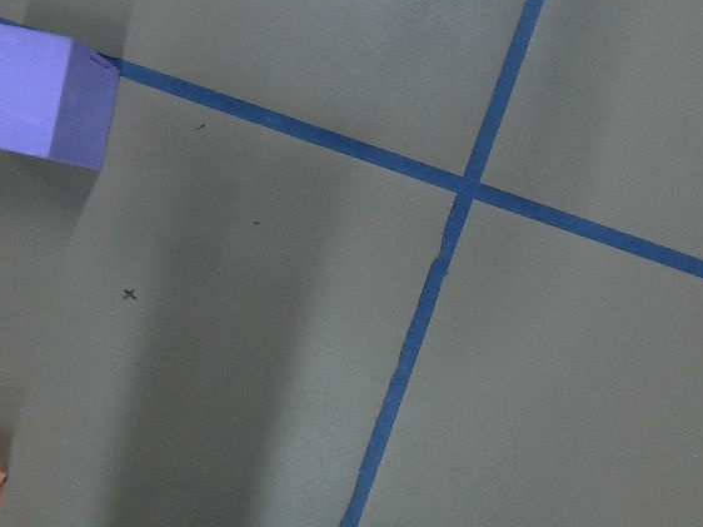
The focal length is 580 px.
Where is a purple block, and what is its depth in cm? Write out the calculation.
Position in the image: (24, 92)
Opposite edges: (16, 150), (41, 32)
Apparent size = sqrt((41 - 16)**2 + (150 - 32)**2) = 121 px
Real size ~ 5.8 cm
Distance = focal length * real size / apparent size = 580 * 5.8 / 121 = 27.8 cm
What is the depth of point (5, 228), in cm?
33.6
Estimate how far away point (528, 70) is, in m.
0.334
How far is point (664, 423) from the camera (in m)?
0.333
